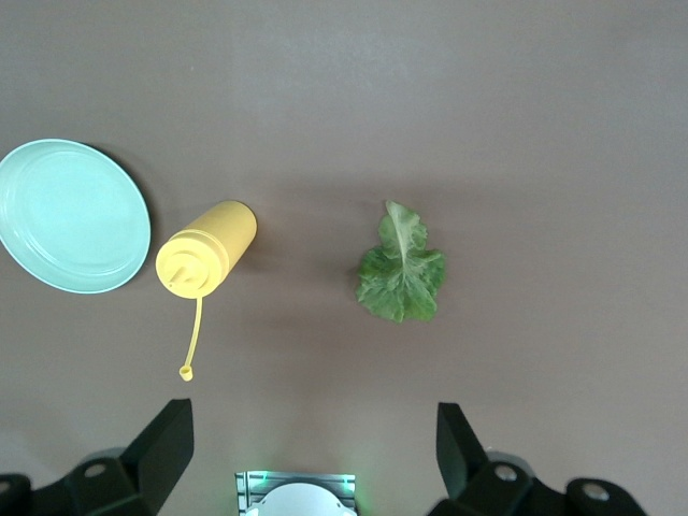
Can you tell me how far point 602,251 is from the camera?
546 mm

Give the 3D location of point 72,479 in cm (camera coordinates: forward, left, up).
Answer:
(10.2, 6.8, -5.4)

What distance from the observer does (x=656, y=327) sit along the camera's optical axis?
1.911ft

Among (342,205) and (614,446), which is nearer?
(342,205)

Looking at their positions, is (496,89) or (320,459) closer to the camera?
(496,89)

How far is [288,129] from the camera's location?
0.502 meters

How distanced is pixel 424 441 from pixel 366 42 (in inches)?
22.70

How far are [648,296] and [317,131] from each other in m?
0.499

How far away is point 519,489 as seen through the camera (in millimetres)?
98

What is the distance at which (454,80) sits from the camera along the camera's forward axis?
0.480 metres

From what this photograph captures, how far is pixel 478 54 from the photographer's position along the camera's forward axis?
1.542 feet

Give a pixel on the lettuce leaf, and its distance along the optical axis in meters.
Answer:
[401, 269], 0.540 meters

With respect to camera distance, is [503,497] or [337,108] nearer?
[503,497]

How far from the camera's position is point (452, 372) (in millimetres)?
615

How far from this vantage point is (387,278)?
0.545 metres

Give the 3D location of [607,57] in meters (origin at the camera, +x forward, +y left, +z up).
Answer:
(0.468, -0.297, 0.230)

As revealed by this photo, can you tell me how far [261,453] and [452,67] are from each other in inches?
24.70

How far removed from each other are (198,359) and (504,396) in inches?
18.23
